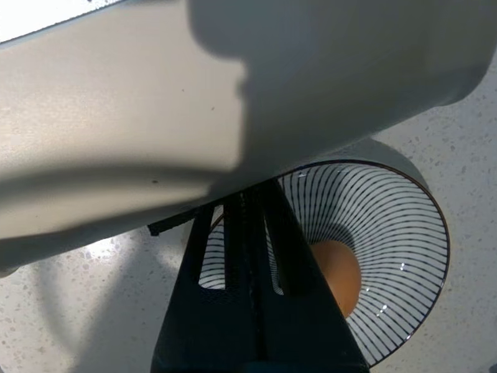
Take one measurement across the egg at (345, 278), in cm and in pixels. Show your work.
Actual size ~ 4.2 cm
Endpoints: (327, 240), (357, 303)
Size in the image = sqrt((357 - 327)**2 + (303 - 240)**2) = 70 px
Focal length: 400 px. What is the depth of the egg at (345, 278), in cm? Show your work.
Distance from the camera = focal length * actual size / size in the image = 400 * 4.2 / 70 = 24.0 cm
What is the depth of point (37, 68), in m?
0.060
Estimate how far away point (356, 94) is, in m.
0.071
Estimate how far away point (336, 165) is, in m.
0.236
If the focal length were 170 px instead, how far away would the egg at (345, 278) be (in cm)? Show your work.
Distance from the camera = focal length * actual size / size in the image = 170 * 4.2 / 70 = 10.2 cm
